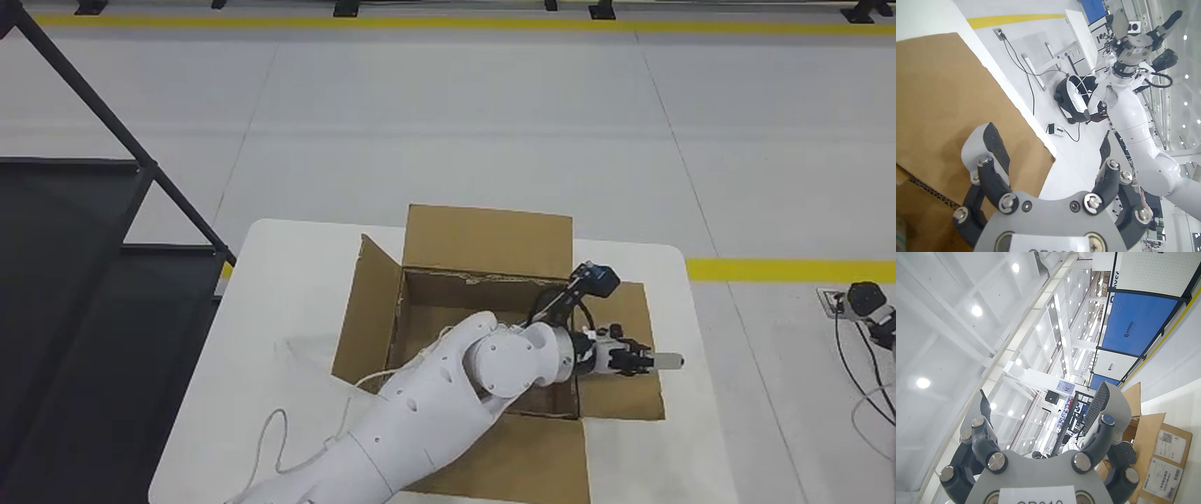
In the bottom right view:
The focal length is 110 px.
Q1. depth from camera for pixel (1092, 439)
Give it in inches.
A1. 2.6 inches

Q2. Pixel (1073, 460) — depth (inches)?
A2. 2.2 inches

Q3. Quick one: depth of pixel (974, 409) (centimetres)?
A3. 9.1 centimetres

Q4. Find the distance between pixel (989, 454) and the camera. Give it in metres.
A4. 0.062 metres

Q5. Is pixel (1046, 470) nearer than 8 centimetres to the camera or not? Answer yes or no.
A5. Yes

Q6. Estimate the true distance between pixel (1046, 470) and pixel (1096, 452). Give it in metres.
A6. 0.028 metres

